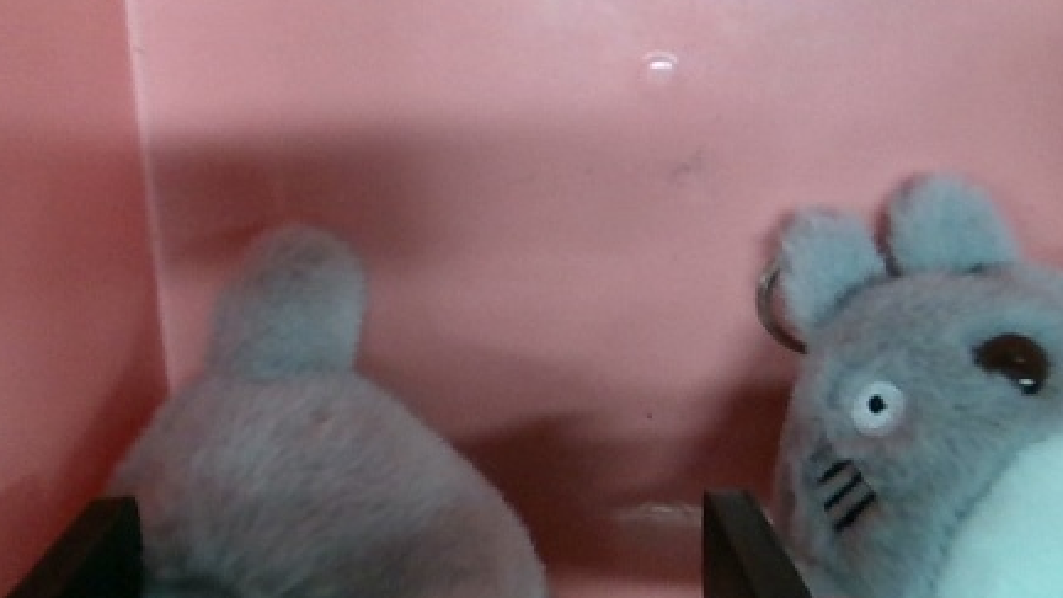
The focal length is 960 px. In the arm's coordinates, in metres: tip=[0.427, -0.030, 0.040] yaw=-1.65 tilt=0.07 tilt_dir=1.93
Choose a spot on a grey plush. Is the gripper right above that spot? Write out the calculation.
Grey plush: pixel (335, 557)
Going straight down, the gripper lands at: (422, 513)
Gap right in the image ~ -0.010 m
Gap up in the image ~ 0.004 m
Image right, in the arm's axes = (cos(yaw), sin(yaw)) = (cos(-1.65), sin(-1.65)) = (-0.079, -0.997)
Image up, in the arm's axes = (-sin(yaw), cos(yaw)) = (0.997, -0.079)
Move = gap right * image right + gap up * image up = -0.010 * (-0.079, -0.997) + 0.004 * (0.997, -0.079) = (0.005, 0.010) m
New position = tip + move = (0.427, -0.030) + (0.005, 0.010) = (0.432, -0.020) m
Distance to move = sqrt(0.005**2 + 0.010**2) = 0.011 m
Lined up (within 0.02 m)? 0.011 < 0.02, so yes
